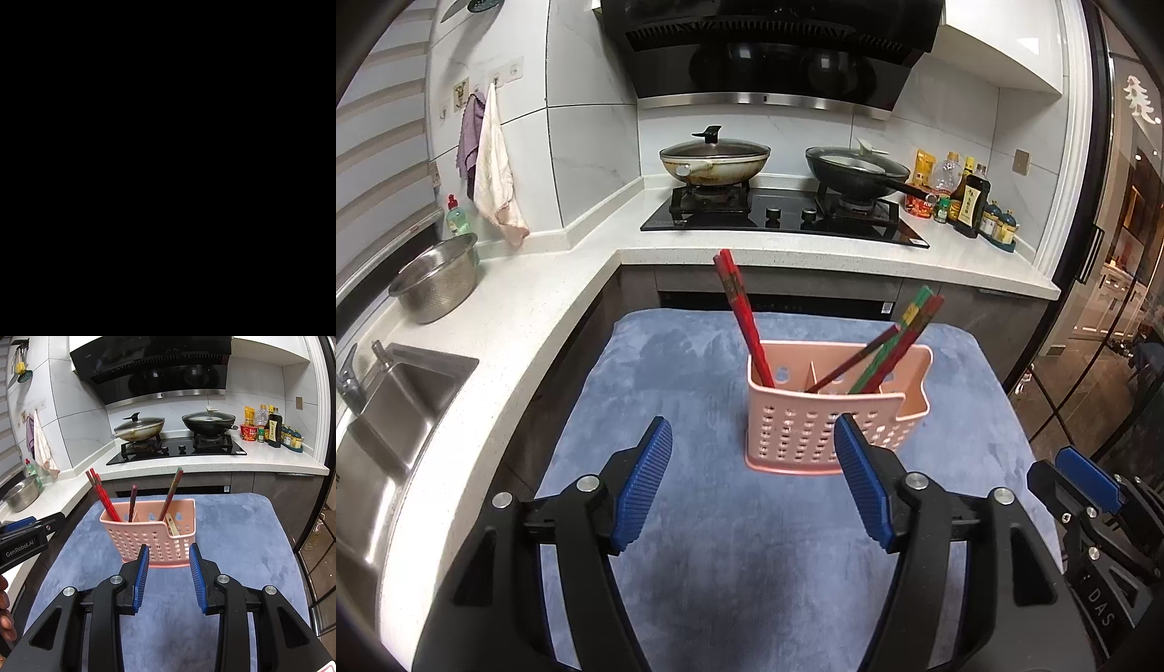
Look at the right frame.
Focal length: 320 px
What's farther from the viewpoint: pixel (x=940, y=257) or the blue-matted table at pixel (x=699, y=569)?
Pixel (x=940, y=257).
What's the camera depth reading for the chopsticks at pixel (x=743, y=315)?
11 inches.
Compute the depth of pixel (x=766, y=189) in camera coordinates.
42 inches.
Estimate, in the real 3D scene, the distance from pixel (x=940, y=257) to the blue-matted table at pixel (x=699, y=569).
33 inches.
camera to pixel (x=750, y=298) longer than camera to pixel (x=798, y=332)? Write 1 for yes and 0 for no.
1
